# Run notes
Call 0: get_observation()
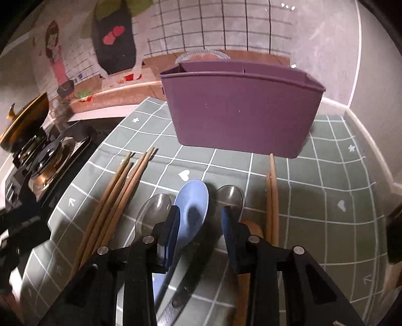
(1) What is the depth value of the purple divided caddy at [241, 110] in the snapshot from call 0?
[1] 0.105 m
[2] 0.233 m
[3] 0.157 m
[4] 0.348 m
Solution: 3
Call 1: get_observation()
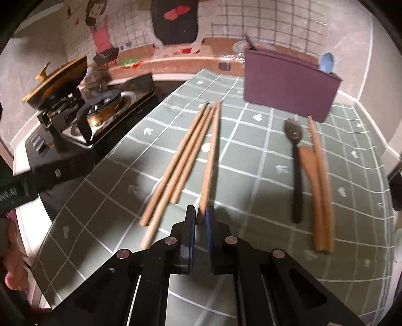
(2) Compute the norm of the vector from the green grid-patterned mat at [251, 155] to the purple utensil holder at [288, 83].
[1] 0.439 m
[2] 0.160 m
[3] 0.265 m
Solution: 2
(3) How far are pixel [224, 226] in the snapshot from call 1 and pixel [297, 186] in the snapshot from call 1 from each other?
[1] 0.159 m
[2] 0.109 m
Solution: 2
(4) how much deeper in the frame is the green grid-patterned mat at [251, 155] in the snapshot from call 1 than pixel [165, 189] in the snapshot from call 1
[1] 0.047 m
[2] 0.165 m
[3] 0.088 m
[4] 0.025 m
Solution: 4
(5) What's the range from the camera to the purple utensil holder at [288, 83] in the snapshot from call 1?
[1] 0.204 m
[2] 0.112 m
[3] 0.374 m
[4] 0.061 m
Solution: 1
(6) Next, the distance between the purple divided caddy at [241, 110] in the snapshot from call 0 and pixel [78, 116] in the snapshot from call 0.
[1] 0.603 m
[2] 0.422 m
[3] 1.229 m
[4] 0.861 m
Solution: 1
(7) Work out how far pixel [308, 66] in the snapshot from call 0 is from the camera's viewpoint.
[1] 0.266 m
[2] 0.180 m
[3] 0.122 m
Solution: 2
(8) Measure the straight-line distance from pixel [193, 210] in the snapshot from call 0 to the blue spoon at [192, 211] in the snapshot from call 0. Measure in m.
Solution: 0.001 m
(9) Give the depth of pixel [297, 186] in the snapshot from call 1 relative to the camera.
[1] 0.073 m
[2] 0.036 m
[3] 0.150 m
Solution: 3
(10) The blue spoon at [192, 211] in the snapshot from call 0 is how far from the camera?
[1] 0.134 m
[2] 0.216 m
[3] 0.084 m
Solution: 1
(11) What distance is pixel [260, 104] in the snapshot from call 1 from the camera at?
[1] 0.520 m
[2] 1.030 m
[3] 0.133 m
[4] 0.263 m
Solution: 4
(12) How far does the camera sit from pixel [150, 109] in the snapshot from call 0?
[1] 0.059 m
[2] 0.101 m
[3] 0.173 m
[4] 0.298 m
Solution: 4
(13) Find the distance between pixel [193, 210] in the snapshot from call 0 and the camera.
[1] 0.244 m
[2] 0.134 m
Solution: 2
